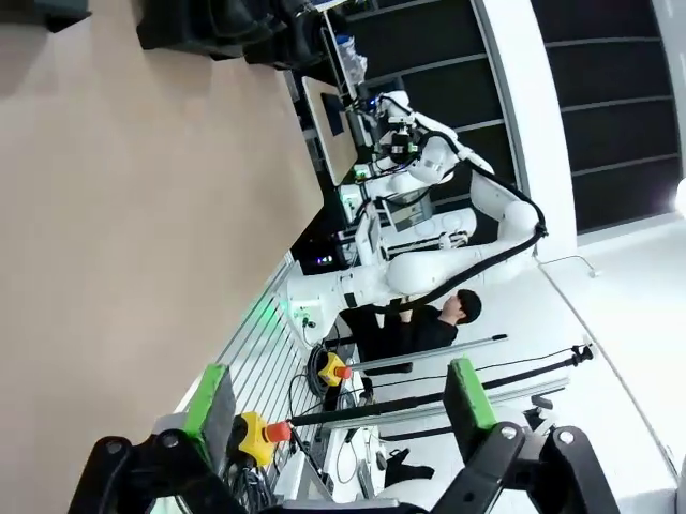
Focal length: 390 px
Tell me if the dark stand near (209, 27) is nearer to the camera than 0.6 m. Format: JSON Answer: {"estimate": true}
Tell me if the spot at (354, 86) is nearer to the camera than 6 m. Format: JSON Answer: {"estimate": true}
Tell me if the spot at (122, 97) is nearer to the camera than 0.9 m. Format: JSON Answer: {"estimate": true}
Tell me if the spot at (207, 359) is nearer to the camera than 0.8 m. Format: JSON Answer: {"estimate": true}
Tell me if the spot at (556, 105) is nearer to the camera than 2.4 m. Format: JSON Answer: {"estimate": false}
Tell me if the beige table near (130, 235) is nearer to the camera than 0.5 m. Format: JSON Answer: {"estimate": true}
